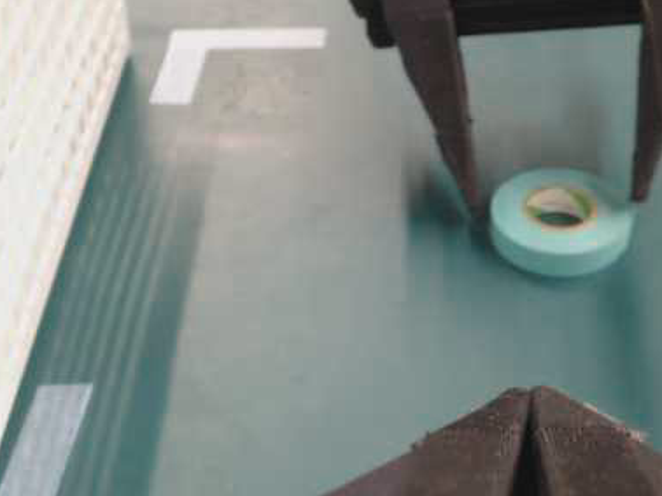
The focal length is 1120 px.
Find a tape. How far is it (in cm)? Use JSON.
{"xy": [561, 223], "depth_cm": 43.4}
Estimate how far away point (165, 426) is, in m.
0.36
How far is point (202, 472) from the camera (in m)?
0.34
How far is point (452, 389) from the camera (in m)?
0.37
